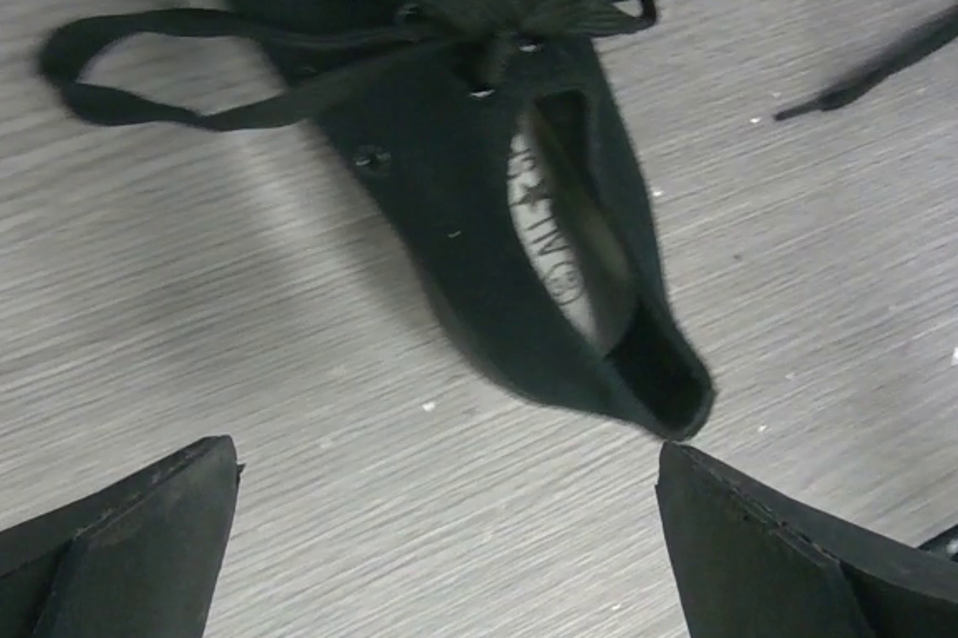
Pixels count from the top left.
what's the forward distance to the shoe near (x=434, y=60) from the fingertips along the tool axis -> approximately 6.5 centimeters
